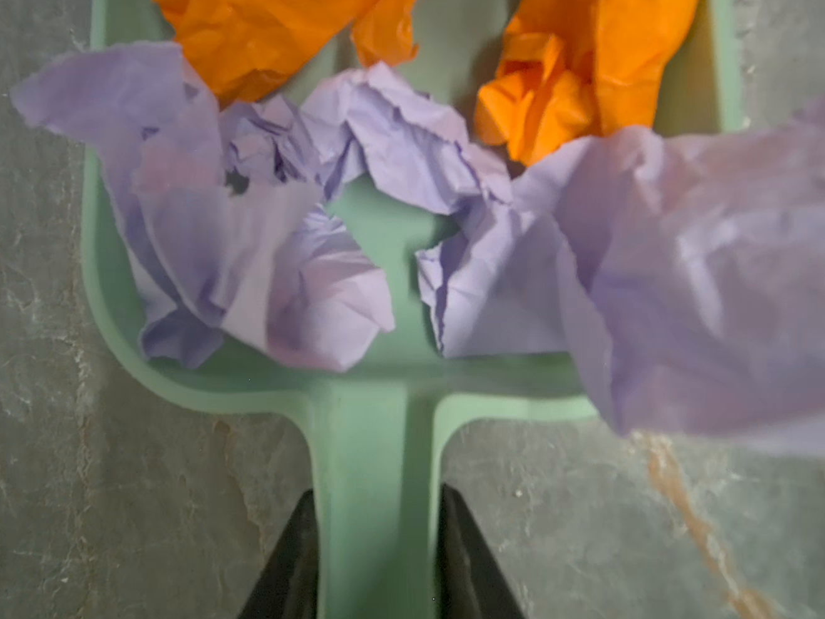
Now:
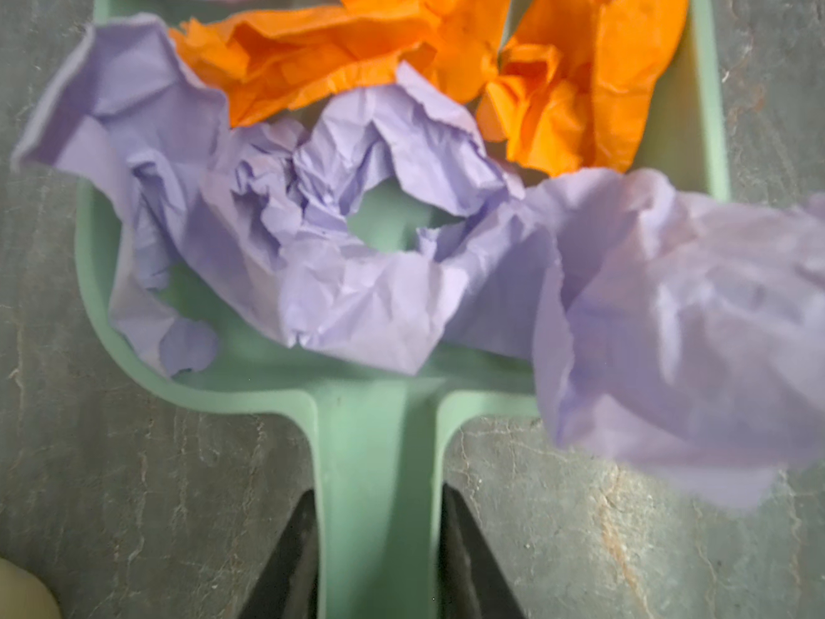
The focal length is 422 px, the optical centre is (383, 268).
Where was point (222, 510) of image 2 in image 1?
[53, 481]
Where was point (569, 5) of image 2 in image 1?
moved
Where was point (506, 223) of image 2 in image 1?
moved
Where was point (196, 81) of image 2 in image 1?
moved
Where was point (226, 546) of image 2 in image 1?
[70, 528]
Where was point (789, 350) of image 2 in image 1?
moved
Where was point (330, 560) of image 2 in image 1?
moved
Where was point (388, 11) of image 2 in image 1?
moved
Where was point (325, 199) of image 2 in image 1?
moved
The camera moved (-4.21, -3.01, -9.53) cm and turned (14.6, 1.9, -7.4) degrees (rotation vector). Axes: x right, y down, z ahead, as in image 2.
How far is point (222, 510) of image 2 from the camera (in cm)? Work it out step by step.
In image 1: (53, 481)
Lens distortion: small, but non-square pixels can throw off triangulation
Depth ≈ 21.1 cm
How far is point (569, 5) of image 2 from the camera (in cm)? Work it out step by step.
In image 1: it moved, so can't triangulate
Depth ≈ 8.9 cm
